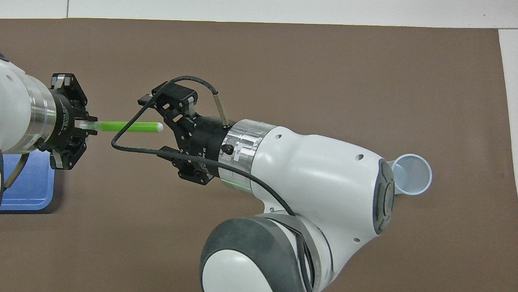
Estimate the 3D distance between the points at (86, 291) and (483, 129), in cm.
105.1
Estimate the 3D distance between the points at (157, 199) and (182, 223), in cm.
8.4
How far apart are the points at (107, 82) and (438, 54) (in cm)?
86.2
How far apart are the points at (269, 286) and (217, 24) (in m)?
0.79
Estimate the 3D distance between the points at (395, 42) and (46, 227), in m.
1.00
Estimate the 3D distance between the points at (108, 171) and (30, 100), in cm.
54.8
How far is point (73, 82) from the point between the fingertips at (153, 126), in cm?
12.9
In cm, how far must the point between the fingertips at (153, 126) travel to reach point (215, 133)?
15.5
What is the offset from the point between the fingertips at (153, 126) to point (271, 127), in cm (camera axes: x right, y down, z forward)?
16.0, 1.5, -14.9
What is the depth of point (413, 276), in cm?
85.2
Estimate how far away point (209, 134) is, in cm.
43.4
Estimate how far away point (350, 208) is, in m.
0.33
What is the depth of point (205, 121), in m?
0.45
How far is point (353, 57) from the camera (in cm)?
92.7
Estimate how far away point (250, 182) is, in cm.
39.1
